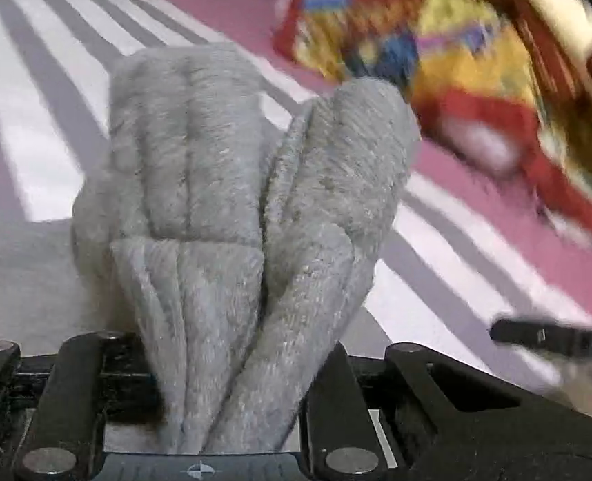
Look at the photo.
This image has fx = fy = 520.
The point at (196, 366) appears at a camera distance of 3.5 in.
The segment joining the point at (277, 420) and the point at (410, 22) has a length of 32.6 in.
A string stretched from the point at (56, 410) to the point at (8, 93) would measure 18.8 in.
Along the camera's viewing axis, the point at (277, 420) is 3.3 in out.
